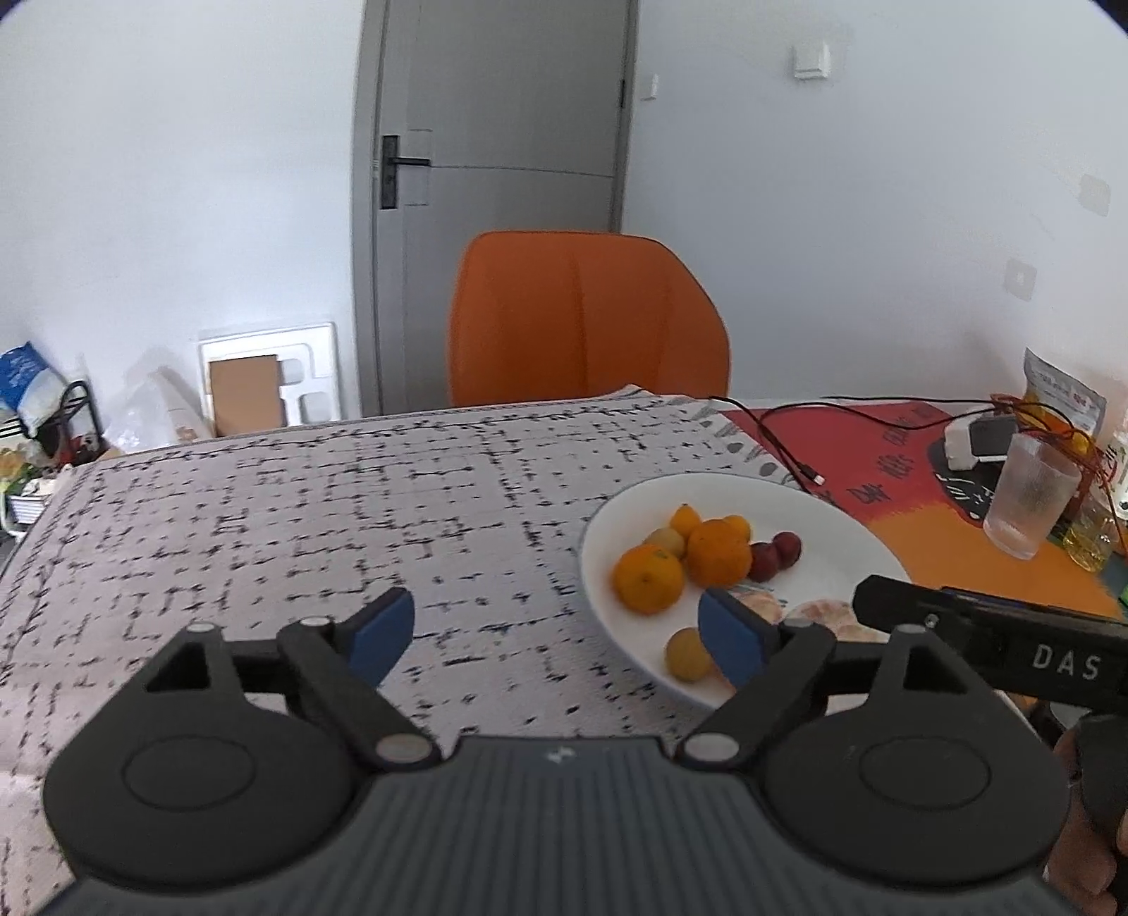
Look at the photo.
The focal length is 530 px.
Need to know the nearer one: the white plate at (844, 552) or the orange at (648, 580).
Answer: the orange
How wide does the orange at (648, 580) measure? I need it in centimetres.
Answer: 3.9 centimetres
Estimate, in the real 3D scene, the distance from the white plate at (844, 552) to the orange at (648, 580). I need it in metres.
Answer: 0.151 metres
